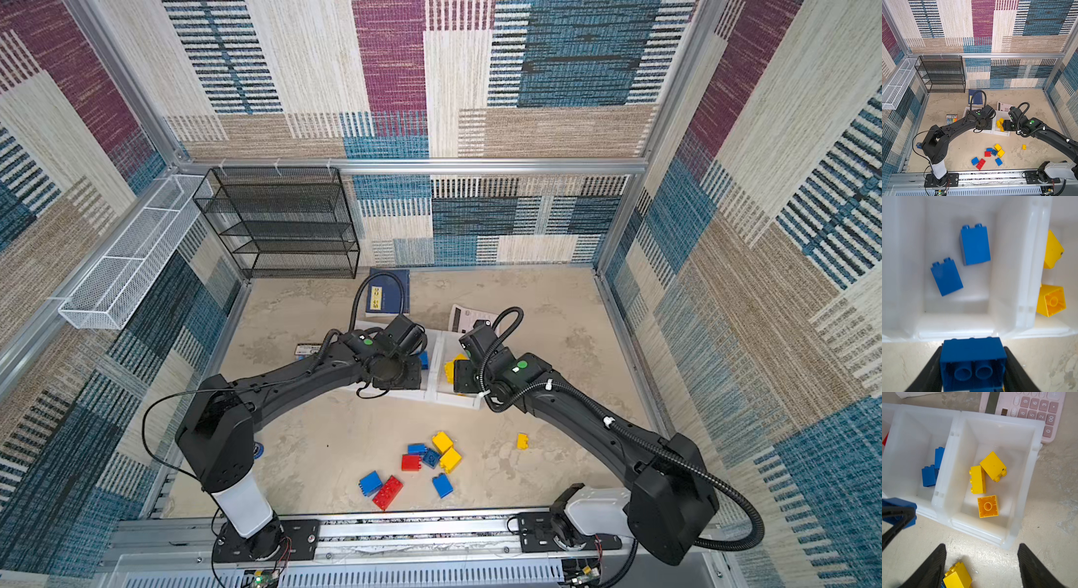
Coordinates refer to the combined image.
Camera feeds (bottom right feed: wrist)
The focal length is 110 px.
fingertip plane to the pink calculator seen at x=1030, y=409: 18 centimeters
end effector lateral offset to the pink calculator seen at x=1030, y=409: Right by 9 centimeters
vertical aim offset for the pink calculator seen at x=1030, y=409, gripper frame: Up by 12 centimeters
